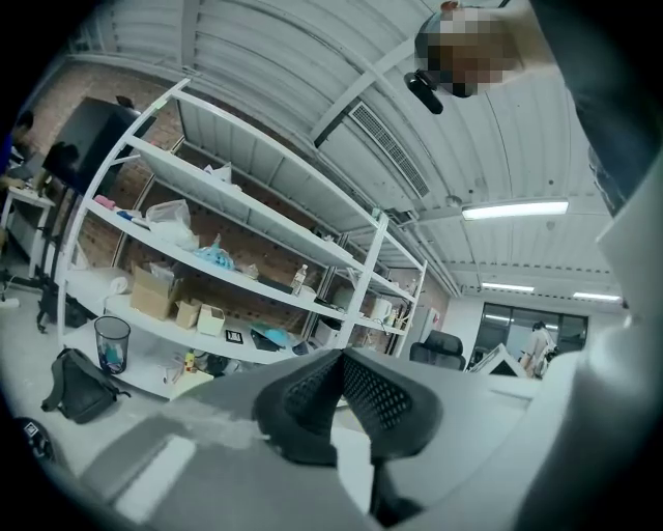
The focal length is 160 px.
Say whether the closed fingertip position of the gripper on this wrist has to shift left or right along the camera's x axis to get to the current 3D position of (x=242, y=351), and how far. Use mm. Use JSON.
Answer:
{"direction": "left", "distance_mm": 559}

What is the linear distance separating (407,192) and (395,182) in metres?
0.24

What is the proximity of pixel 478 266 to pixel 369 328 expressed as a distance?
257.1 cm

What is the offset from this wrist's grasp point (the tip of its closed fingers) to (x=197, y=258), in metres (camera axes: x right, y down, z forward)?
(-0.695, -0.100, 0.515)

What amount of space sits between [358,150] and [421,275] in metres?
1.57

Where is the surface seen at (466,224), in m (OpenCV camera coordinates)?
(2.009, -0.670, 1.931)

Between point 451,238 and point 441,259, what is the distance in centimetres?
96.1

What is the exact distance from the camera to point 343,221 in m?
1.50

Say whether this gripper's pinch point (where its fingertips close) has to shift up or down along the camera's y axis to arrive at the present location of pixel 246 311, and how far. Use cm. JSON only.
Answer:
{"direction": "down", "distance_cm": 35.2}

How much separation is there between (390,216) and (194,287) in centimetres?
248.9

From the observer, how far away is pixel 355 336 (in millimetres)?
2045

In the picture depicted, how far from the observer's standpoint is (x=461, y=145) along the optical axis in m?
1.03

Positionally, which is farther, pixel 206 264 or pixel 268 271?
pixel 268 271

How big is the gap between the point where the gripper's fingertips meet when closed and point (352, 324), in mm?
1174

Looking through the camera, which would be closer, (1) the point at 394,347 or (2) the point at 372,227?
(2) the point at 372,227

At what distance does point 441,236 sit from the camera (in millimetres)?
2479

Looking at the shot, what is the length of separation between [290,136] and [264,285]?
1.61 m

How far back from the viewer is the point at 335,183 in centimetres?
176.2

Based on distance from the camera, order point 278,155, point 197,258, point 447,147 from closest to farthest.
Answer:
point 197,258
point 278,155
point 447,147

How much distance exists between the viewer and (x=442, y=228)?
227.4 centimetres

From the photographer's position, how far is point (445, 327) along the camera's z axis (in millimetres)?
3832

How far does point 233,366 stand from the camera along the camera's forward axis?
1019 millimetres

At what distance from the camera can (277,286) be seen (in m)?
0.91

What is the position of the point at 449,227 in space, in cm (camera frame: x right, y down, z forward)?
(185.3, -66.3, 217.9)

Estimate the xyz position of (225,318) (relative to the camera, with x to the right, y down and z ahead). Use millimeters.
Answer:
(-905, 417, 1091)

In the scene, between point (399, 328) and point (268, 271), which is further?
point (399, 328)

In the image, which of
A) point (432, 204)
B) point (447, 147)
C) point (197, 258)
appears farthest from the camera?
point (432, 204)
